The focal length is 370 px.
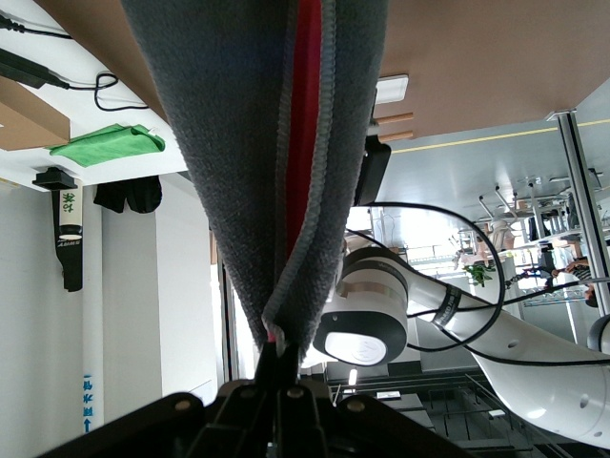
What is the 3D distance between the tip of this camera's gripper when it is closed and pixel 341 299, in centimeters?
21.5

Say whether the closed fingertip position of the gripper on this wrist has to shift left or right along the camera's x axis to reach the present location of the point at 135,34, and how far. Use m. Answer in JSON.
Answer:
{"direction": "left", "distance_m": 0.057}

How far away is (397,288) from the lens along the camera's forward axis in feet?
1.329

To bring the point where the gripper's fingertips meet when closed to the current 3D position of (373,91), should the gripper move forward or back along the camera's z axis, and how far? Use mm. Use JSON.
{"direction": "back", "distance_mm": 24}

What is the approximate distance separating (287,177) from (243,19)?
6.4cm

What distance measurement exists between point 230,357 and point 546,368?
94.9cm

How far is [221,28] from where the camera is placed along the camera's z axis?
0.142 m

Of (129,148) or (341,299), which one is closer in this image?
(341,299)

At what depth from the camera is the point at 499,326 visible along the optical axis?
18.40 inches

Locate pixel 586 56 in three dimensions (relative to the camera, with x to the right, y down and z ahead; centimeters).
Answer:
(66.2, -41.2, 86.7)

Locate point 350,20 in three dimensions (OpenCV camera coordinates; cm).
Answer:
(1.5, -7.2, 12.6)

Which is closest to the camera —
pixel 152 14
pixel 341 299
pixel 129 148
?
pixel 152 14

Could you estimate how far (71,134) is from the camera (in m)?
1.015

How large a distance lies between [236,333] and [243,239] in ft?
3.735

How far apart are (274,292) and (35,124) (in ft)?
3.118

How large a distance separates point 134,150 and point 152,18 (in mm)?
1083

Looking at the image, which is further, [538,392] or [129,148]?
[129,148]

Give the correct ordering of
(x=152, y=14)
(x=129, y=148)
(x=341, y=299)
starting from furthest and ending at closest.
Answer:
(x=129, y=148) > (x=341, y=299) > (x=152, y=14)

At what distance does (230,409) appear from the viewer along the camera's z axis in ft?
0.357

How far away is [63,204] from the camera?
129.3cm

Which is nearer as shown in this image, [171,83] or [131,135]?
[171,83]

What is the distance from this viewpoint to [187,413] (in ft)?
0.346

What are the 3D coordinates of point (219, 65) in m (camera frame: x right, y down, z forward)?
(-0.034, -0.065, 0.144)

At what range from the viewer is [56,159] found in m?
1.152

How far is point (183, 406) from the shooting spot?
0.108 m

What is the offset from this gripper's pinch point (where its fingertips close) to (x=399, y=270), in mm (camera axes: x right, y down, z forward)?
(123, -11, 283)

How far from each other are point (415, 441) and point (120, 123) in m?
1.087
